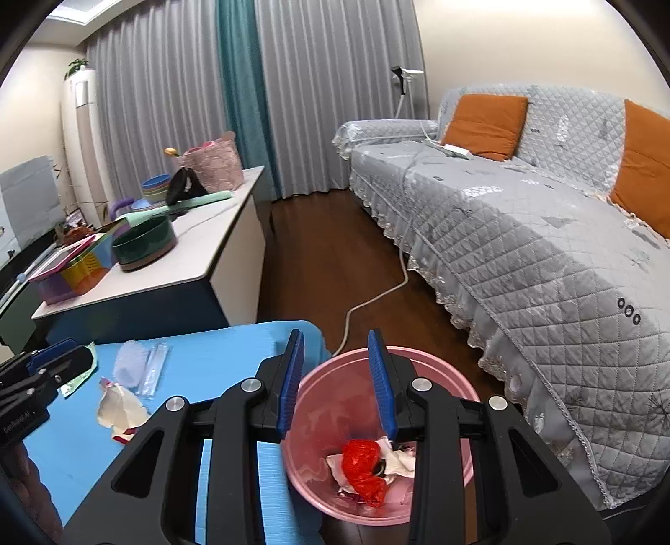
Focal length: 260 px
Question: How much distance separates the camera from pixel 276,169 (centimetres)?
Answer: 196.8

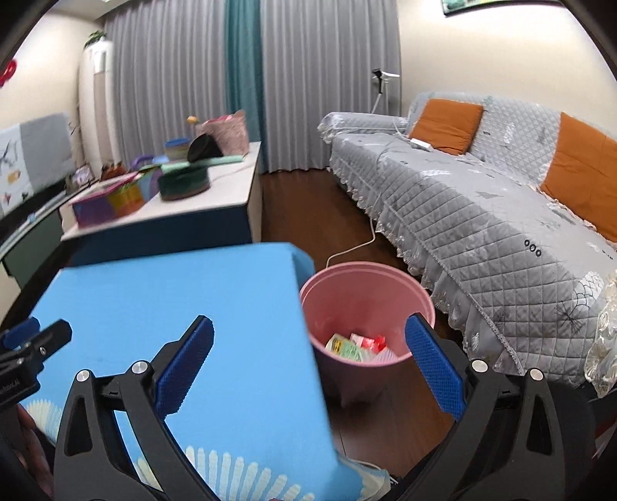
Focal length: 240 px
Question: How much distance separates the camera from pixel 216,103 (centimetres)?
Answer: 175.7

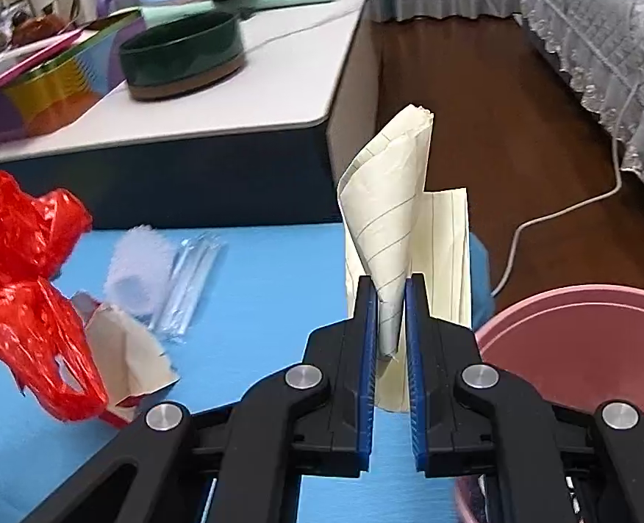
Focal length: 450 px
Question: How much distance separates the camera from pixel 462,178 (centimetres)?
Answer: 94.3

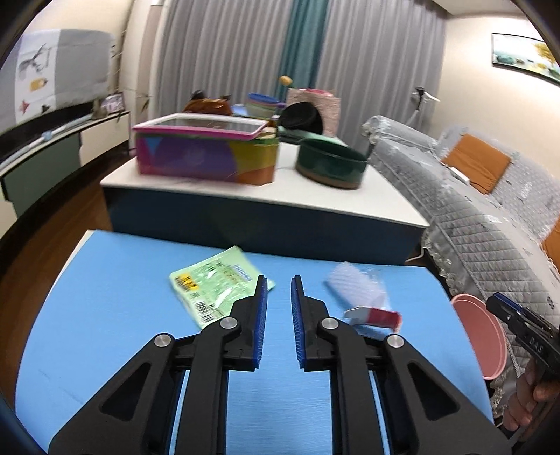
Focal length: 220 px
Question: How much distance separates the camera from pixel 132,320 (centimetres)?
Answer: 20.2

